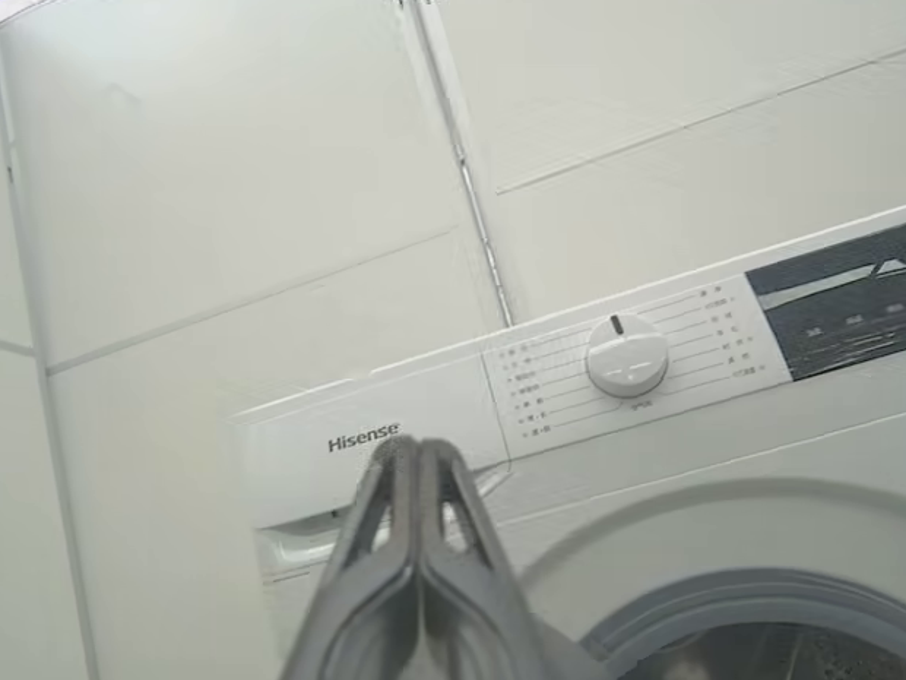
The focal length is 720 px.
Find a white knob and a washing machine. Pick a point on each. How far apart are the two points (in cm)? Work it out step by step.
White knob: pixel (627, 348), depth ≈ 41.3 cm
Washing machine: pixel (829, 473), depth ≈ 38.8 cm
Gap across the image ≈ 12.2 cm
Depth gap = 41.3 - 38.8 = 2.5 cm
Total distance = √(gap across the image² + depth gap²) = √(12.2² + 2.5²) = 12.5 cm
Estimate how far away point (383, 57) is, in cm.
103.7
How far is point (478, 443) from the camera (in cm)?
42.5
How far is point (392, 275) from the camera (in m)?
1.022
